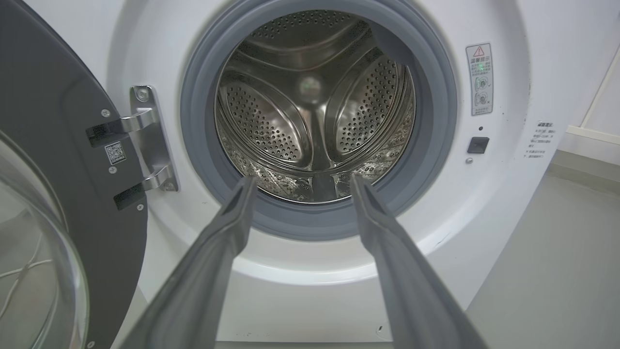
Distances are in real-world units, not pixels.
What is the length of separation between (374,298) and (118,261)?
393mm

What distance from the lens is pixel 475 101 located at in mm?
278

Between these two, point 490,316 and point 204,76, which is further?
point 490,316

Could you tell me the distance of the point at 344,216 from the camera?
38.8cm

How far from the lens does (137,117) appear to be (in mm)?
258

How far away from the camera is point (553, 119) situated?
267 mm

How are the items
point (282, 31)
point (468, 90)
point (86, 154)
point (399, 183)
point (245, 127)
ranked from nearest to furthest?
point (86, 154) → point (468, 90) → point (399, 183) → point (282, 31) → point (245, 127)

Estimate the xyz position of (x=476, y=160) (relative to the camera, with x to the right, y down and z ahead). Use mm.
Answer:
(225, -11, 314)

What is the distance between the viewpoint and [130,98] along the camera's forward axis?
0.891ft

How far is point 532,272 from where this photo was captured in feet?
2.26

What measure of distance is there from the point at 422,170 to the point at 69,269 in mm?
370

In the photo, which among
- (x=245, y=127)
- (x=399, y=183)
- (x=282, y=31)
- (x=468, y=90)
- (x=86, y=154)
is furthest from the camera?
(x=245, y=127)

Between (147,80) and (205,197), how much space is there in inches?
6.52

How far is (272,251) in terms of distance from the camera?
395 mm

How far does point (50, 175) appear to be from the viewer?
0.632 feet

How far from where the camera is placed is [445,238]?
35.6cm

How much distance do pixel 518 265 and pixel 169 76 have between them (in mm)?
1009

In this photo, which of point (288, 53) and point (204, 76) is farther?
point (288, 53)

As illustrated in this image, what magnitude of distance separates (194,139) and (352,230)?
0.26 m

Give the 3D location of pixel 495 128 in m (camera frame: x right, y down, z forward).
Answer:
(0.236, -0.050, 0.293)

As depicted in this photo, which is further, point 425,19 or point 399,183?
point 399,183

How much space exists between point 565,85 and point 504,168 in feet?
0.37

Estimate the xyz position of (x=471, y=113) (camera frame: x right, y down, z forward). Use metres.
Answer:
(0.197, -0.067, 0.285)
